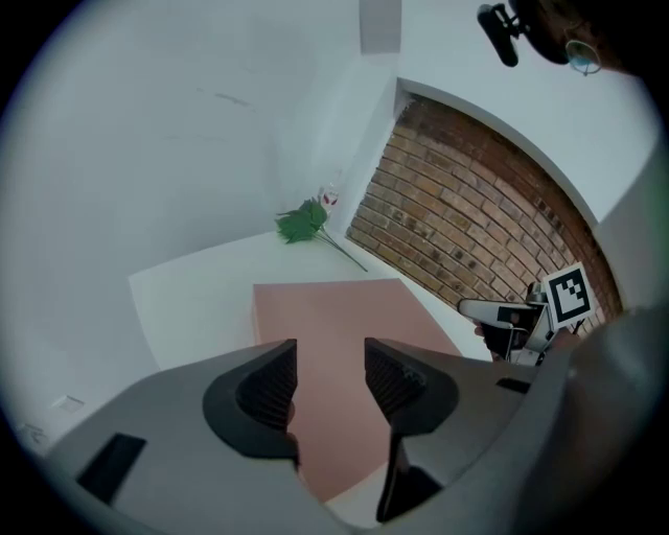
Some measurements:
Measured from the camera, the small bottle at column 330, row 199 is 49.2 cm away.
From where the picture was taken, the spot at pixel column 208, row 142 is about 23.4 cm away.
From the viewpoint of this photo, the spot at pixel column 233, row 250 is 32.9 cm away.
The depth of the spot at pixel column 370, row 284 is 30.4 cm.
The estimated depth of the spot at pixel column 393, row 135 from the camera is 55.7 cm.
The estimated depth of the spot at pixel column 376, row 287 from the camera is 30.2 cm.
